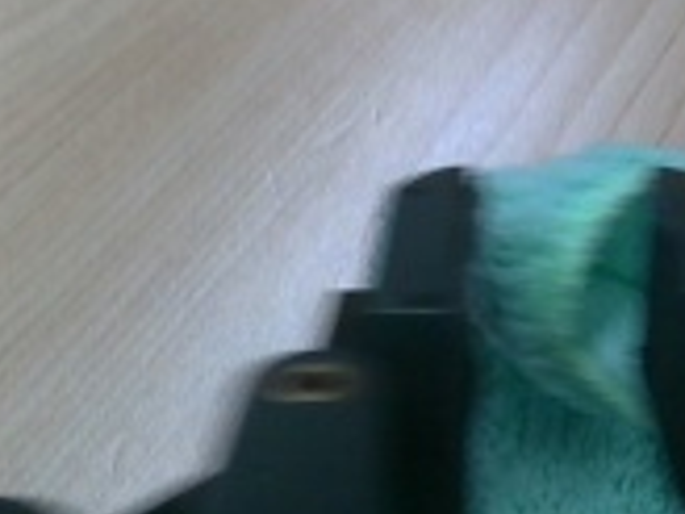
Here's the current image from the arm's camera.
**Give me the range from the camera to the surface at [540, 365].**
about 129 mm

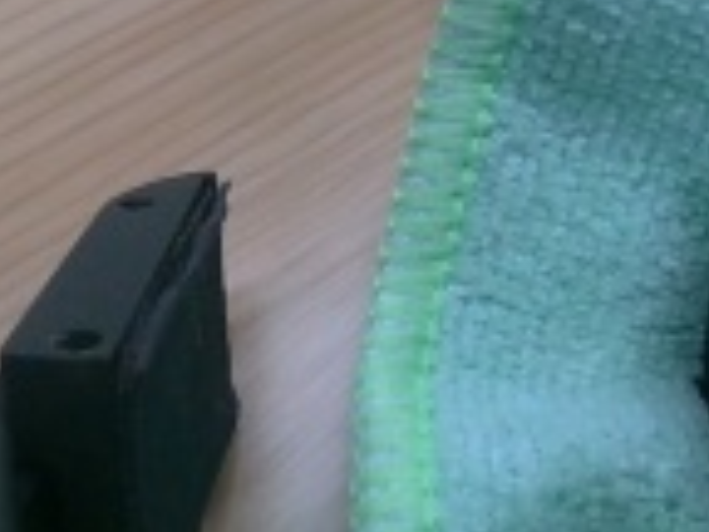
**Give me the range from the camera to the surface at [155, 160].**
about 122 mm

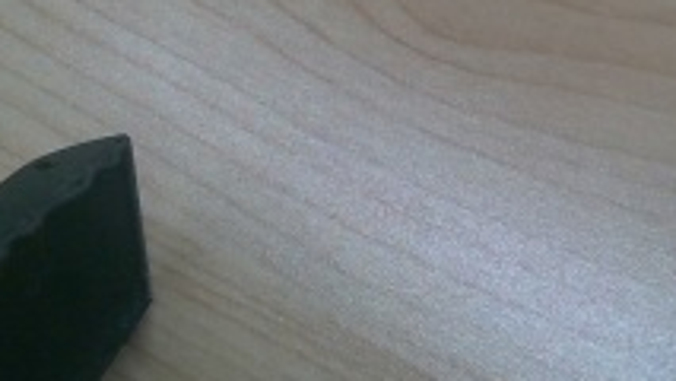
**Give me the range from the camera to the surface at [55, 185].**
about 74 mm

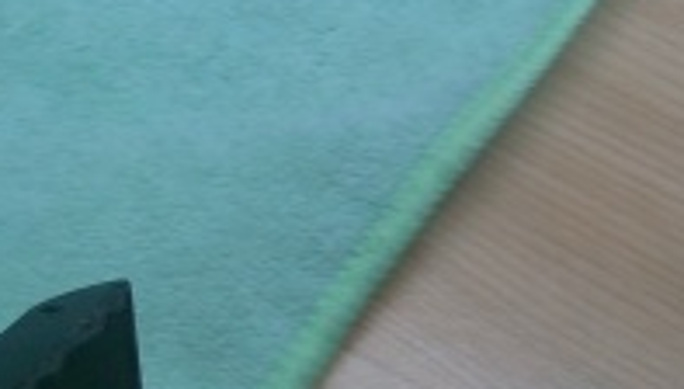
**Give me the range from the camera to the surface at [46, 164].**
about 157 mm

